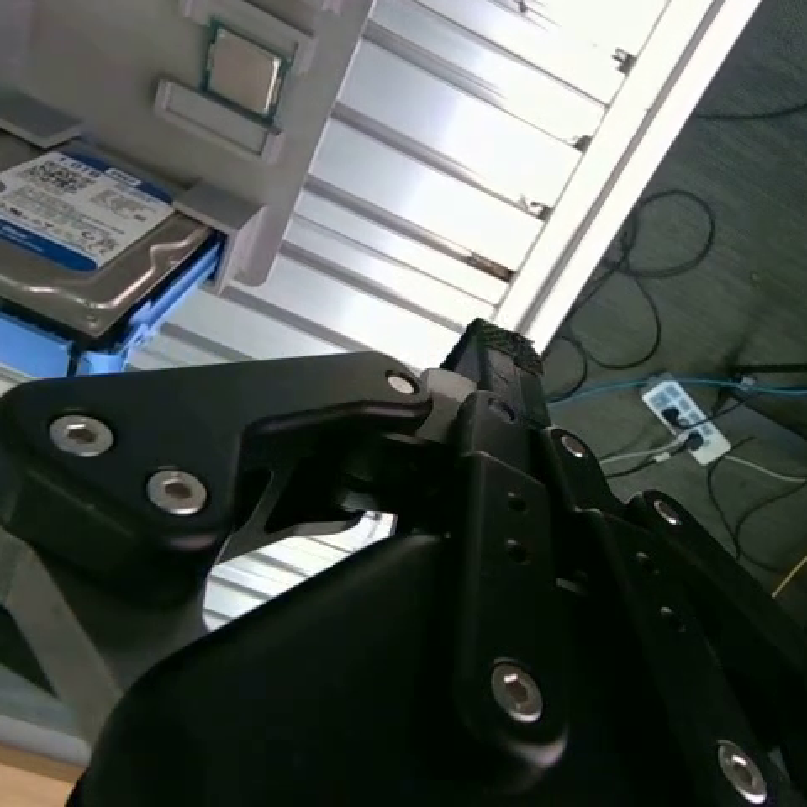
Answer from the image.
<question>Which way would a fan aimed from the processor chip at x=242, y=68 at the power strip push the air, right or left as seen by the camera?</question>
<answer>right</answer>
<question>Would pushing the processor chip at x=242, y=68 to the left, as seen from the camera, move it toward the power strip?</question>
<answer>no</answer>
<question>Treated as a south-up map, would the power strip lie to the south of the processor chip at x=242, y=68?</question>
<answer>no</answer>
